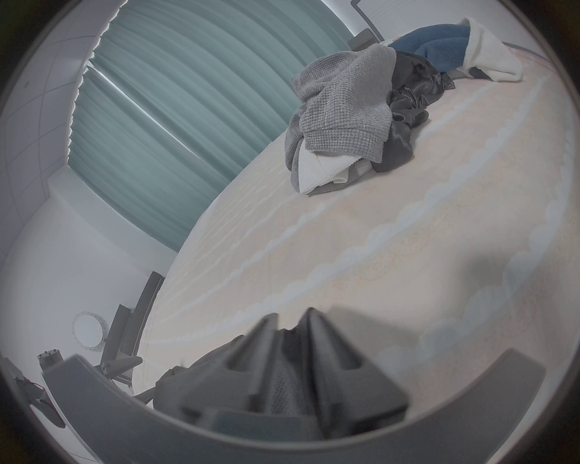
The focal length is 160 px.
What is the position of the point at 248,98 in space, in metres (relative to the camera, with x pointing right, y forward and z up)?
(-0.330, 0.993, 1.068)

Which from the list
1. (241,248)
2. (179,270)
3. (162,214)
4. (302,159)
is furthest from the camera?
(162,214)

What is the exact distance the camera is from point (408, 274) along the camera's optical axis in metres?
0.08

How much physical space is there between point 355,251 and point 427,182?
0.09 metres

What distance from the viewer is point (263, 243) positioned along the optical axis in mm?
222

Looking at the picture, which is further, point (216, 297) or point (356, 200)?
point (216, 297)

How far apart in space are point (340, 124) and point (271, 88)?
1.34 metres

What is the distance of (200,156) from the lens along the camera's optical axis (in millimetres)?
1283

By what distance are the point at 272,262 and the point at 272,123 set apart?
4.445 ft

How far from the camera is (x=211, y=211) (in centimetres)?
91.5

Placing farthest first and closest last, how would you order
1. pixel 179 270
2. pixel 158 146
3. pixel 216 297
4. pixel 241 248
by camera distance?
1. pixel 158 146
2. pixel 179 270
3. pixel 241 248
4. pixel 216 297

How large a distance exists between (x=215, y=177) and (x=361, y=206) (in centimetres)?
163.1

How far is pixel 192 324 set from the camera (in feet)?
0.78

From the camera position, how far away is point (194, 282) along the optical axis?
0.35 metres

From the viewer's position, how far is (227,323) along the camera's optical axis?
171mm

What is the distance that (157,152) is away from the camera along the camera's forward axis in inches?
46.61

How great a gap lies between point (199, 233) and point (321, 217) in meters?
0.80

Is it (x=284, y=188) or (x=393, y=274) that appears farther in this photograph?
(x=284, y=188)

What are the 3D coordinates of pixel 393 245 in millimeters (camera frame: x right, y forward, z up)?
(72, 97, -9)

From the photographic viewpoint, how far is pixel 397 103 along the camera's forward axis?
0.431 feet

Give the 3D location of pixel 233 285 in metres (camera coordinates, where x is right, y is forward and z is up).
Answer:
(-0.082, 0.214, -0.076)

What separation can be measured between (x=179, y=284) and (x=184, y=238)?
190.4 cm

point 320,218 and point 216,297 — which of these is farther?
point 216,297
